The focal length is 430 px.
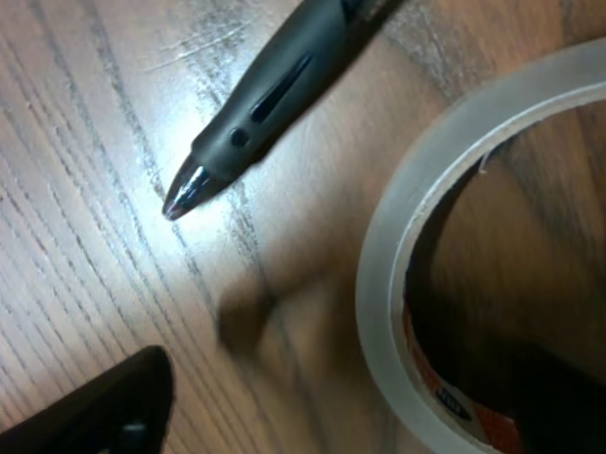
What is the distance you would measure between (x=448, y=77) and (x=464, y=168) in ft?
0.06

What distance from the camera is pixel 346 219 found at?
0.297 ft

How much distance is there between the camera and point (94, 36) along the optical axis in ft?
0.30

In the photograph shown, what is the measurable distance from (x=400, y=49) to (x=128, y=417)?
8.4cm

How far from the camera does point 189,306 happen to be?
0.11 m

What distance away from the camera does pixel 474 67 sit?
74mm

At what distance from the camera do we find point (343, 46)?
0.08 metres

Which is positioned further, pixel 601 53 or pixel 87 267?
pixel 87 267

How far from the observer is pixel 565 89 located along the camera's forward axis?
6.9 centimetres

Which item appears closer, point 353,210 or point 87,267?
point 353,210

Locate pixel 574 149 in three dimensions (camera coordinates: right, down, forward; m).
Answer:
(0.050, -0.014, 0.074)

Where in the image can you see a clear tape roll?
(502, 211)

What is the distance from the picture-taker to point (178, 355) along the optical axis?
116mm

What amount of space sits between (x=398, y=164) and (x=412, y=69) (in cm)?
1.8

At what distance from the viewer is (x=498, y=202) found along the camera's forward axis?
3.19 inches

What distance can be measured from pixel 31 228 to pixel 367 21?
0.321 ft

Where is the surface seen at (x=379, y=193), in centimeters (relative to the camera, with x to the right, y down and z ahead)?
(1.6, -0.7, 8.7)

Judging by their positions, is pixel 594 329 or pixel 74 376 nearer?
pixel 594 329

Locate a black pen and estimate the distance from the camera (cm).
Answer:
(279, 93), 7.7 cm
